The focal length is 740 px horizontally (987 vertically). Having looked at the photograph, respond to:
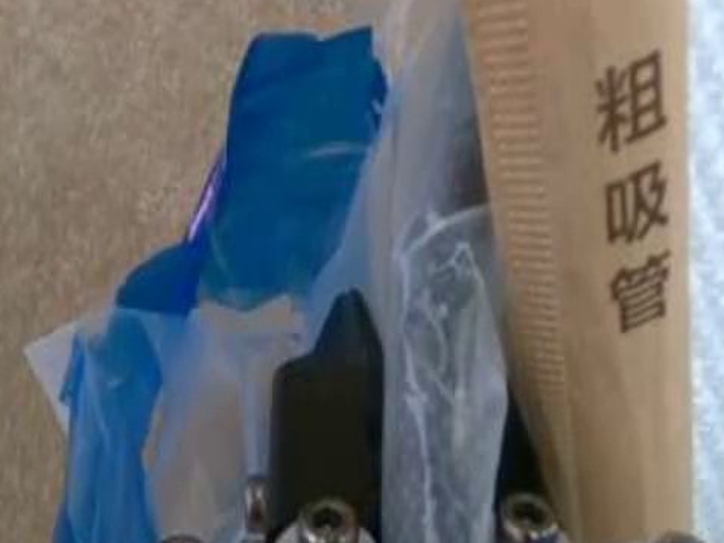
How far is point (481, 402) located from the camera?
0.341 ft

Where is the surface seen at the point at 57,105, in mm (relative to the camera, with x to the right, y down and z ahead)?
(-186, -75, 445)

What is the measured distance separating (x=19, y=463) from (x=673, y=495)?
33.5cm

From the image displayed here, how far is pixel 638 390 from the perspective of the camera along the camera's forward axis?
99 millimetres

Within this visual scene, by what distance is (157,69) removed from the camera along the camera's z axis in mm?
478

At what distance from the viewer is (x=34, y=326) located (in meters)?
0.386

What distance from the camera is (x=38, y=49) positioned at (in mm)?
458

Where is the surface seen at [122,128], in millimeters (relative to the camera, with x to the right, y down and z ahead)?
(-148, -66, 452)

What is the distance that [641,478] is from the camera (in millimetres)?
103

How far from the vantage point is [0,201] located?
0.409 m

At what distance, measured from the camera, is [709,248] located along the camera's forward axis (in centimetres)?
12.1

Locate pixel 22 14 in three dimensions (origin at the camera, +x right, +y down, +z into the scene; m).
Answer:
(-0.216, -0.122, 0.465)

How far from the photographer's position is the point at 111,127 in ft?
1.477
